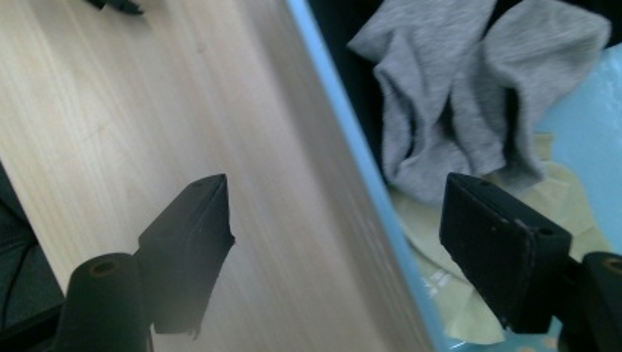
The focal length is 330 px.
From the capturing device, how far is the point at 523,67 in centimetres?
14.8

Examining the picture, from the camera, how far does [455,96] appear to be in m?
0.17

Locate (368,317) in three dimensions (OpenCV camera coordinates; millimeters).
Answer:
(36, 89, 209)

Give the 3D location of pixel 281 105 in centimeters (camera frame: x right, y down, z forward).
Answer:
(-1.9, -4.4, 20.6)

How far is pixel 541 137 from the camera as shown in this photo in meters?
0.20

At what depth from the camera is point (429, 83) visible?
0.540 feet

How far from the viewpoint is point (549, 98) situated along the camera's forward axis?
154mm

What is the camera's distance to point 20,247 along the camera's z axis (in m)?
0.33

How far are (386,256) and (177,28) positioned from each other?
7.64 inches

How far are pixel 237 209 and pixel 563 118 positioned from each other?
0.21 m

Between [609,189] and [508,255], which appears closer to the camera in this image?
[508,255]

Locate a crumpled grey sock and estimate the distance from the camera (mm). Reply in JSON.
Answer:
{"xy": [471, 90], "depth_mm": 166}

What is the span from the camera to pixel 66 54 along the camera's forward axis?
20.8 centimetres

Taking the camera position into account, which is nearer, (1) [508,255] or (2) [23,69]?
(1) [508,255]

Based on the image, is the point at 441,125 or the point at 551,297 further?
the point at 441,125

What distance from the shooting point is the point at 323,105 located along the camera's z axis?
205 millimetres

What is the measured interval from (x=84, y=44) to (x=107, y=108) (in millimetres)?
43

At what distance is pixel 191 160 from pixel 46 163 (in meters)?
0.10
